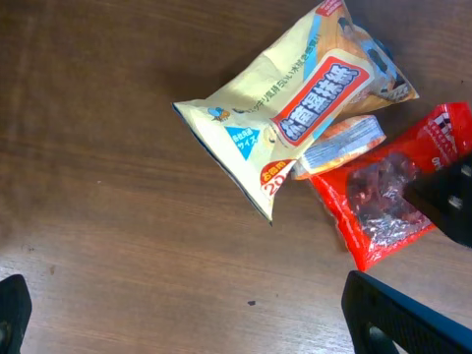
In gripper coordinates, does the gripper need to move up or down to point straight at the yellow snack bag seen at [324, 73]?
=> up
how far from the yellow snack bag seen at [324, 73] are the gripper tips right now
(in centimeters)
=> 26
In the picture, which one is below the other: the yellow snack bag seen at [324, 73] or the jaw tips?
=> the jaw tips
